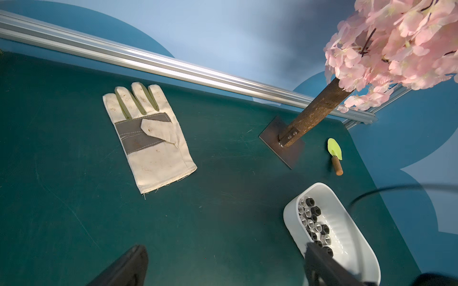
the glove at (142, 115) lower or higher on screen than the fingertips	higher
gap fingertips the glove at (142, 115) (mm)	363
